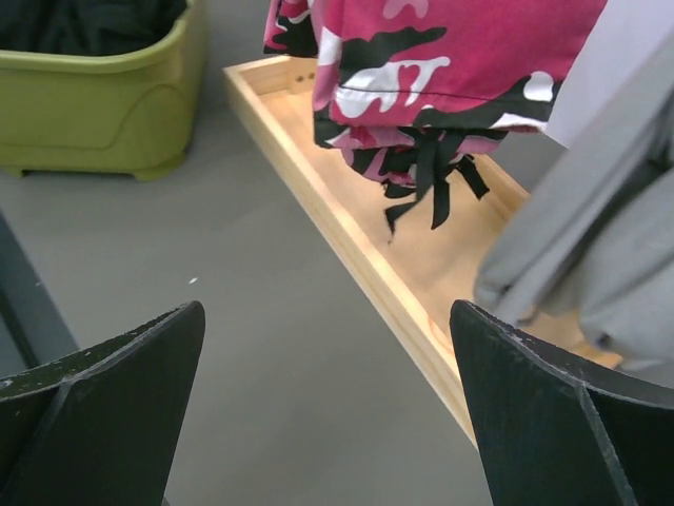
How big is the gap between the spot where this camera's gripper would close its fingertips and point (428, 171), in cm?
17.0

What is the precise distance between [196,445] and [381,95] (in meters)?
0.31

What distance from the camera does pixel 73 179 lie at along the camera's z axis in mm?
490

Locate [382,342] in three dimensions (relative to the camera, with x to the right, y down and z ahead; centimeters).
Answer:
(4.7, 8.7, 41.9)

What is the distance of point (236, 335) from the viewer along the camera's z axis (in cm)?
40.4

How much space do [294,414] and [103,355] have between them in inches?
11.76

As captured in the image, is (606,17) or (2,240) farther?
(606,17)

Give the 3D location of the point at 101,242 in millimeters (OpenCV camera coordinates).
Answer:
(-256, -15, 446)

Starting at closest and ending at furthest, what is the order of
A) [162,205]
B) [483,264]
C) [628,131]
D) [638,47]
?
[628,131]
[483,264]
[162,205]
[638,47]

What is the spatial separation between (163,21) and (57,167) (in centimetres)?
20.0

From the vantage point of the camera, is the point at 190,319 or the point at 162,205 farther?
the point at 162,205

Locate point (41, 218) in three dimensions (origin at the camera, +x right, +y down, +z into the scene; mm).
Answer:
(-329, -42, 454)

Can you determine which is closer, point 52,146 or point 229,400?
point 229,400

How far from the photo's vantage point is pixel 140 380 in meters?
0.10

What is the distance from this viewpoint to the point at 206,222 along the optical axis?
479 mm

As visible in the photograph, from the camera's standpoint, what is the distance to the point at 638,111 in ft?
0.62

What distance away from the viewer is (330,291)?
446 mm

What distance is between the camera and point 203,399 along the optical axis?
1.201 feet

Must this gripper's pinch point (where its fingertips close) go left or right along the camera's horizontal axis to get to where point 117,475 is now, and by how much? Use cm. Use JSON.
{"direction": "left", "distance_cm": 4.5}

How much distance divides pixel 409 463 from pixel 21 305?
1.297ft

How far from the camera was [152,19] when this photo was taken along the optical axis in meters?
0.41

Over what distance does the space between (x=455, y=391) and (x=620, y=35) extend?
0.51 m

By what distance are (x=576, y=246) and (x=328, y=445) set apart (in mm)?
253

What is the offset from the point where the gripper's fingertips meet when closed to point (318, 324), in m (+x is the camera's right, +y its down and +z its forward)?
(-0.015, 0.049, 0.273)

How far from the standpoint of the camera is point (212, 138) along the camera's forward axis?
0.56 meters

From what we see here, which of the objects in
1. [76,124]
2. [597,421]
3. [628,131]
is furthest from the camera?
[76,124]

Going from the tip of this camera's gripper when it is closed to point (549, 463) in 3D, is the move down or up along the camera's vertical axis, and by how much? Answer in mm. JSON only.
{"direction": "down", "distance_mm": 22}
